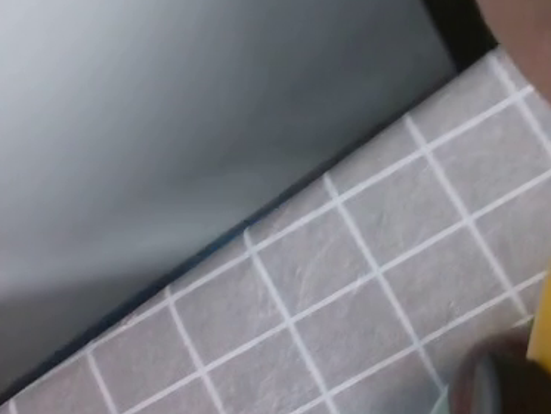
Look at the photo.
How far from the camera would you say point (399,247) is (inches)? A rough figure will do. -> Approximately 17 inches.
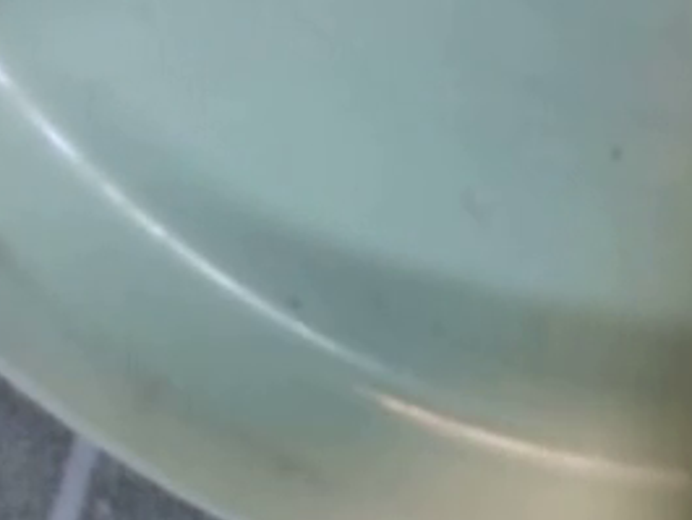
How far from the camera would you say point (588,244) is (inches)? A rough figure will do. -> Approximately 6 inches.
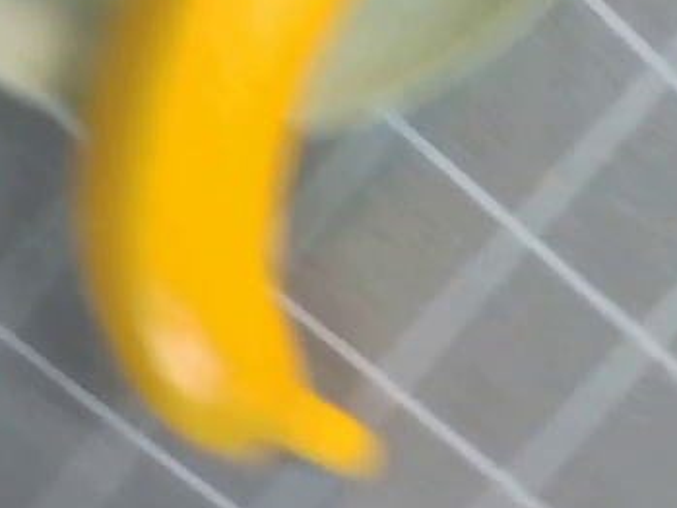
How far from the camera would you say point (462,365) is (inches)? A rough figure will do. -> Approximately 11 inches.
